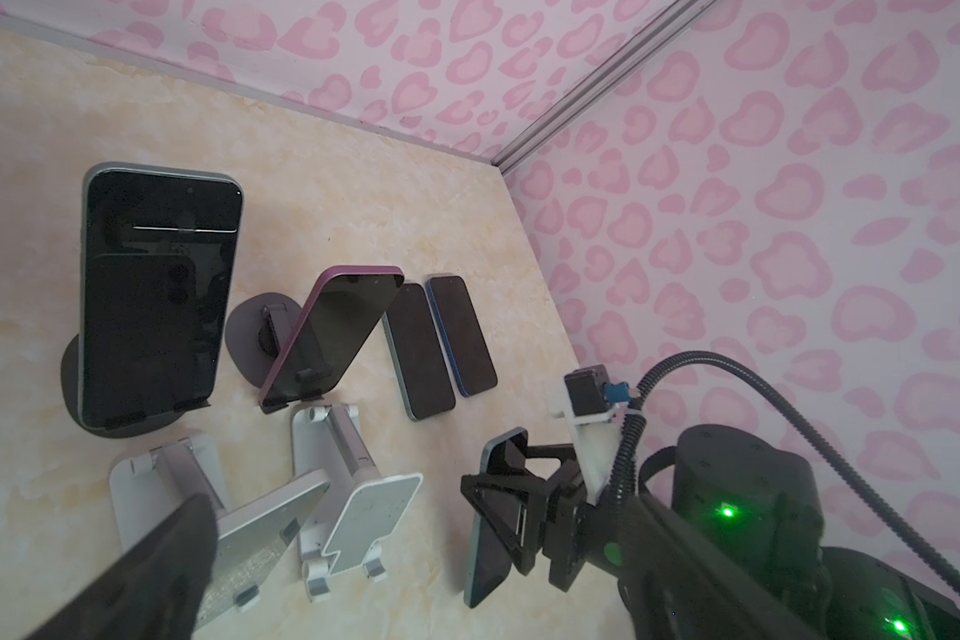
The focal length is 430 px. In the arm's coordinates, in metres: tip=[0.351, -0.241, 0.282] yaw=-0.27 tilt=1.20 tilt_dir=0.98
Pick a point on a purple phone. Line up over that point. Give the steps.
Purple phone: at (352, 294)
Spot straight below the gripper: (136, 576)
Error right in the picture ≈ 0.056 m
Error up in the picture ≈ 0.149 m
Picture right, in the arm's axes = (cos(yaw), sin(yaw)) = (cos(-0.27), sin(-0.27)) = (0.964, -0.267)
Picture up, in the arm's axes = (-sin(yaw), cos(yaw)) = (0.267, 0.964)
Move = error right × picture right + error up × picture up = 0.056 × (0.964, -0.267) + 0.149 × (0.267, 0.964) = (0.094, 0.129) m
Goal = tip + move = (0.351, -0.241) + (0.094, 0.129) = (0.445, -0.112) m
Distance to move = √(0.094² + 0.129²) = 0.160 m
Lined up before moving (within 0.02 m)? 0.160 ≥ 0.02, so no
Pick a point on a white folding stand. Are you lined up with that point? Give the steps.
White folding stand: at (356, 518)
Spot straight below the gripper: (136, 576)
Error right in the picture ≈ 0.113 m
Error up in the picture ≈ 0.032 m
Picture right, in the arm's axes = (cos(yaw), sin(yaw)) = (cos(-0.27), sin(-0.27)) = (0.964, -0.267)
Picture up, in the arm's axes = (-sin(yaw), cos(yaw)) = (0.267, 0.964)
Move = error right × picture right + error up × picture up = 0.113 × (0.964, -0.267) + 0.032 × (0.267, 0.964) = (0.117, 0.001) m
Goal = tip + move = (0.351, -0.241) + (0.117, 0.001) = (0.468, -0.240) m
Distance to move = √(0.117² + 0.001²) = 0.117 m
Lined up (within 0.02 m)? 0.117 ≥ 0.02, so no
